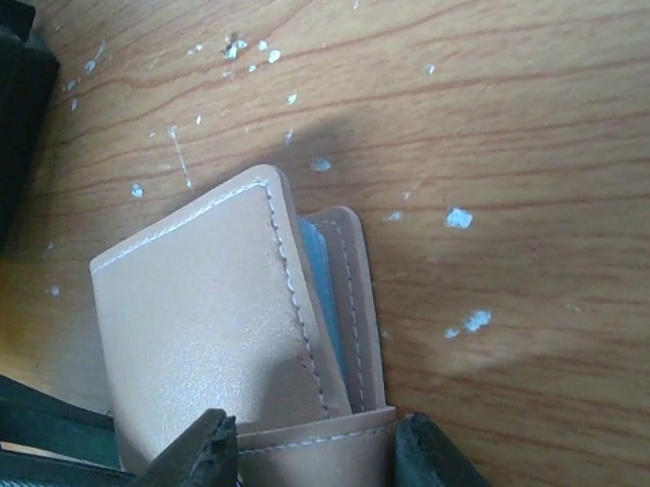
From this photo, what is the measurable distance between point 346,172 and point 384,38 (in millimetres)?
27

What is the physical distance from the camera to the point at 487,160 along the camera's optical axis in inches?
3.55

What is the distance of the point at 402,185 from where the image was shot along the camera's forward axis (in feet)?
0.332

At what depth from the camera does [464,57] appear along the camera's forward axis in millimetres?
94

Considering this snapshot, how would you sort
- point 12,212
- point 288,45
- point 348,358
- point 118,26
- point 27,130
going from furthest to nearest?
point 12,212 → point 27,130 → point 118,26 → point 288,45 → point 348,358

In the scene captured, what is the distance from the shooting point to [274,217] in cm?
9.6

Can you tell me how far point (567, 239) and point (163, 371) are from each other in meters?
0.084

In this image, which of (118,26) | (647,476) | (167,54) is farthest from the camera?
(118,26)

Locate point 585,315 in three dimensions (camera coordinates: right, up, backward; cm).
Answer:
(3.9, -1.1, -7.9)

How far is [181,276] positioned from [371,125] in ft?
0.163

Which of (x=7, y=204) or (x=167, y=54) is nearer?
(x=167, y=54)

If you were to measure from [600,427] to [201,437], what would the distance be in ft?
0.190

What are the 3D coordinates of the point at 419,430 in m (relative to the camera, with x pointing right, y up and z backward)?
(0.015, -0.029, -0.081)

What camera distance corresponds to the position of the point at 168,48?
15.7 centimetres

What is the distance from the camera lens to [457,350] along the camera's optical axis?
0.303 feet

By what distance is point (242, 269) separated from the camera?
100mm

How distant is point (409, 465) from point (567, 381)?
0.027 m

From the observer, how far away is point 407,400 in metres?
0.099

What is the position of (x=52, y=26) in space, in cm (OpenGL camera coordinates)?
(-11.1, 8.9, -21.4)

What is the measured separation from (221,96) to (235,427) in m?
0.085

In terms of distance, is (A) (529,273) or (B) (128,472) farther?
(B) (128,472)

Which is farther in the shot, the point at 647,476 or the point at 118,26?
the point at 118,26

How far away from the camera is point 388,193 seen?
0.103 meters
